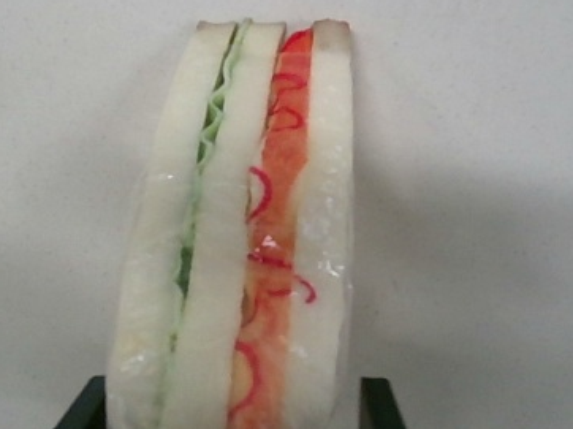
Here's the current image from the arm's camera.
The sandwich at (236, 307) is how far from the camera?
Somewhere near 124 mm.
i need the depth for the surface at (223, 318)
Roughly 123 mm from the viewpoint.
Can you tell how far the surface at (374, 111) is from the camera?
Looks like 192 mm.
Could you tell me how far apart the surface at (347, 141) and the sandwich at (236, 307) really are?
Around 46 mm, point to point.
Find out if the surface at (510, 303) is farther than 100 mm from the camera
(Y/N)
Y.
What is the distance between the camera and the surface at (538, 2)?
Depth: 182 mm.
